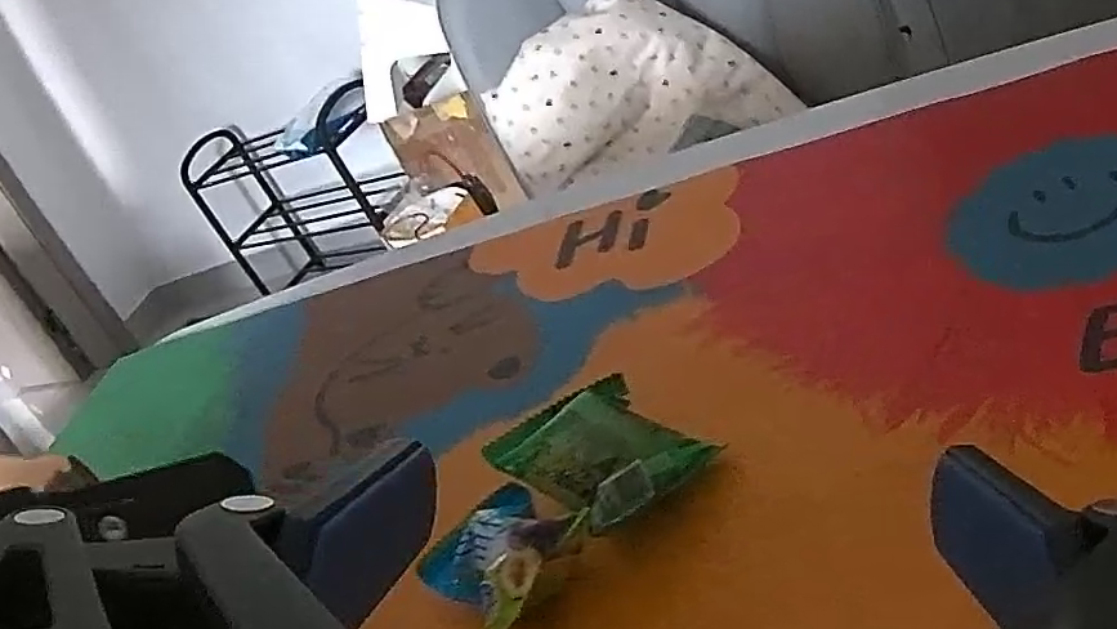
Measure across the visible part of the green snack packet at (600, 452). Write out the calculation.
Actual size ≈ 3.6 cm
Endpoints: (563, 506), (631, 410)
Size in the image = sqrt((631 - 563)^2 + (506 - 410)^2) = 118 px
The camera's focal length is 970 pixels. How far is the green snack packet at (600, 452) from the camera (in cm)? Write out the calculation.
Depth = focal length * actual size / size in the image = 970 * 3.6 / 118 = 29.6 cm
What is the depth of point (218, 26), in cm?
220.0
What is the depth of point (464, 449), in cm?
36.8
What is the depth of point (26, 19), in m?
2.305
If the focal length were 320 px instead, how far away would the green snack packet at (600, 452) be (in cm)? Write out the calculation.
Depth = focal length * actual size / size in the image = 320 * 3.6 / 118 = 9.8 cm
